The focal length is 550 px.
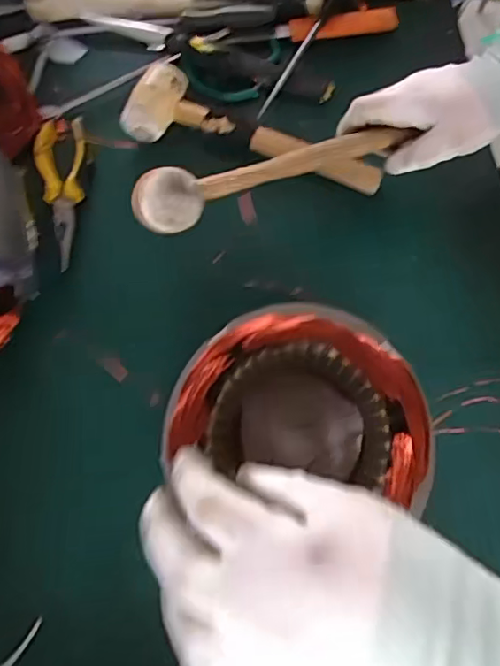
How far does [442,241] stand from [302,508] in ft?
1.26

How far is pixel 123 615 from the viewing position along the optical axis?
0.47 metres

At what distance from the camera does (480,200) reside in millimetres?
561

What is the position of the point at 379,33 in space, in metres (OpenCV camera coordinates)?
(0.146, -0.340, 0.561)

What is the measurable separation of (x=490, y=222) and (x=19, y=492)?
499mm

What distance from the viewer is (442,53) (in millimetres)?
566

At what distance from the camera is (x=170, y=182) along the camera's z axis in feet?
1.15

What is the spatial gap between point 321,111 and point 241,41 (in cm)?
12.4

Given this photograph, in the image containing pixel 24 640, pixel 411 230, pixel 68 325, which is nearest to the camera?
pixel 24 640

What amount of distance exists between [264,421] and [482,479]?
0.18 meters

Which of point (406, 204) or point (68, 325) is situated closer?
point (68, 325)

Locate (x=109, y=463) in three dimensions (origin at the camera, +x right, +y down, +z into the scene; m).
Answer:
(-0.114, 0.099, 0.499)

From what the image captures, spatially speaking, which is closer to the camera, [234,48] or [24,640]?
[24,640]

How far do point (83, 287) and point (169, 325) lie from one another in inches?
3.40

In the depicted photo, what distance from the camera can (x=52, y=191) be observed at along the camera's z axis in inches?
20.47

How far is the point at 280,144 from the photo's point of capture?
522 mm

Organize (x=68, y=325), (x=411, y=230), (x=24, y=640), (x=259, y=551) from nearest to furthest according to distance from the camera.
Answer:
(x=259, y=551), (x=24, y=640), (x=68, y=325), (x=411, y=230)

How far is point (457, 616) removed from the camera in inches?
9.60

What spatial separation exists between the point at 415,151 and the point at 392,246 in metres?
0.17

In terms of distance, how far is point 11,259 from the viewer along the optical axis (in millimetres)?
419

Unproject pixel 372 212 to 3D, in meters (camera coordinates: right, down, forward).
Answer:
(0.134, -0.135, 0.580)

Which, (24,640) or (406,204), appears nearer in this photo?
(24,640)

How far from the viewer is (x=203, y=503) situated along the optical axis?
0.26m
